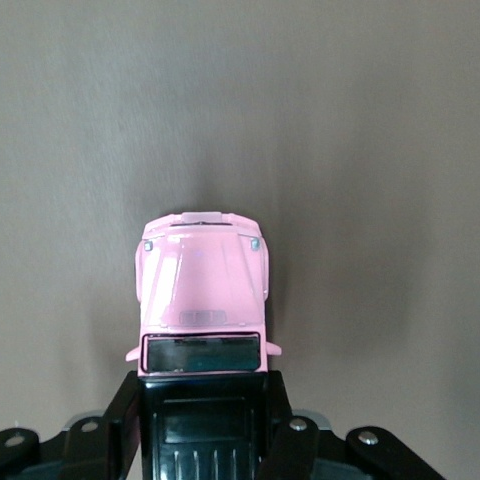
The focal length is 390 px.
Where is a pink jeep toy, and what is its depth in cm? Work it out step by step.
Pixel: (201, 260)
Edge pixels: (198, 212), (204, 372)
Span in the image = √((204 - 198)² + (372 - 212)²) = 160 px
Physical span ≈ 5.5 cm
Distance from the camera = focal length × physical span / span in the image = 390 × 5.5 / 160 = 13.4 cm
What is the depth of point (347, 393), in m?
0.177
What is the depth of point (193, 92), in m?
0.156
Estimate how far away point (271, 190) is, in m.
0.163
